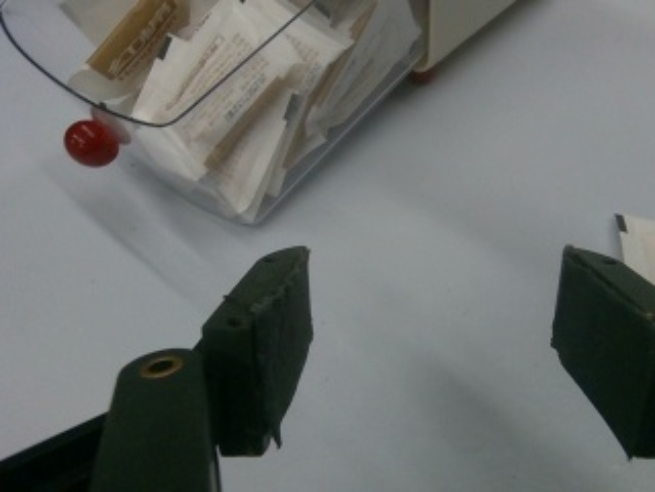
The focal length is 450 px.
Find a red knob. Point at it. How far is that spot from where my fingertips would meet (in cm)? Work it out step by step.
Where the fingertips would meet: at (427, 271), depth ~ 11.2 cm
Red knob: at (91, 138), depth ~ 16.0 cm
Forward = object depth - fingertip depth = 16.0 - 11.2 = 4.8 cm
Right of the fingertips ~ -11.8 cm
Down from the fingertips ~ -4.5 cm
Total distance = sqrt(forward**2 + right**2 + down**2) = sqrt(4.8**2 + (-11.8)**2 + (-4.5)**2) = 13.5 cm
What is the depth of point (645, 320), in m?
0.069
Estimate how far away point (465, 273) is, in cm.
16.2
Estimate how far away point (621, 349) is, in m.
0.075
